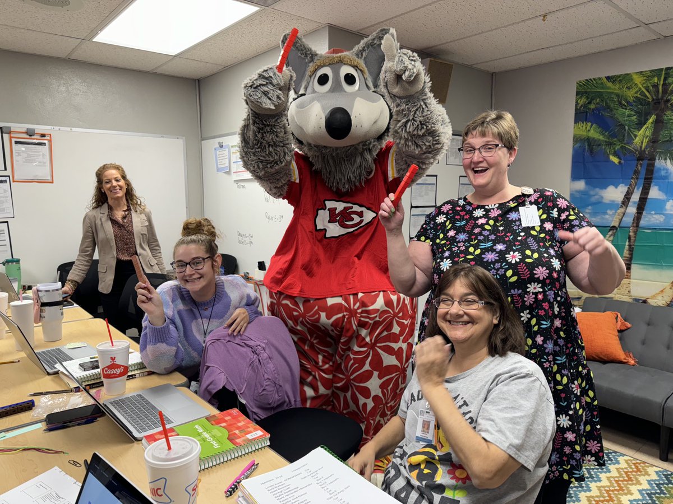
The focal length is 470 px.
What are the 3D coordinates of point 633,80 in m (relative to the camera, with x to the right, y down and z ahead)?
(1.97, -1.14, 3.14)

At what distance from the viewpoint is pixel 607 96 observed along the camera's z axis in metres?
3.26

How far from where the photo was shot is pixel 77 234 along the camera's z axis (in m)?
3.66

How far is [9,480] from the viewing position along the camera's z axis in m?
0.99

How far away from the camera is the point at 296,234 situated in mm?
1768

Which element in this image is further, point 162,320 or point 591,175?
point 591,175

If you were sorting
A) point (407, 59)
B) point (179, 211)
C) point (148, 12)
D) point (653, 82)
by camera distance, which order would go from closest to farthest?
point (407, 59), point (148, 12), point (653, 82), point (179, 211)

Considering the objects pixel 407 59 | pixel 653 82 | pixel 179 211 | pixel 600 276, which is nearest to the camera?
pixel 600 276

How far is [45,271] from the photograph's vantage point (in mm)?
3533

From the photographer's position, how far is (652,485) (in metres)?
2.22

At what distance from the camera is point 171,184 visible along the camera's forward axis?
403cm

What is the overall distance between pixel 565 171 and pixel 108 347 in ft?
11.0

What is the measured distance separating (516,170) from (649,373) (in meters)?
1.87

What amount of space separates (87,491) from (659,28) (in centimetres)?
355

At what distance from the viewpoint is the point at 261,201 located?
138 inches

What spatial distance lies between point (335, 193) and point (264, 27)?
1.52 meters

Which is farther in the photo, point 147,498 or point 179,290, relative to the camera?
point 179,290

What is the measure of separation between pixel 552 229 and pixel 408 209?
6.80 feet

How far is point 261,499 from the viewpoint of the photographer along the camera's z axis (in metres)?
0.90

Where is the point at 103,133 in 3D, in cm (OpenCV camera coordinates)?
(-179, -91, 364)

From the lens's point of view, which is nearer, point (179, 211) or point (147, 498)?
point (147, 498)

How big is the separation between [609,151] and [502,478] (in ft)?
9.82

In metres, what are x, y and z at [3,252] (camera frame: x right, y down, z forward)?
(-2.36, 0.00, 3.35)
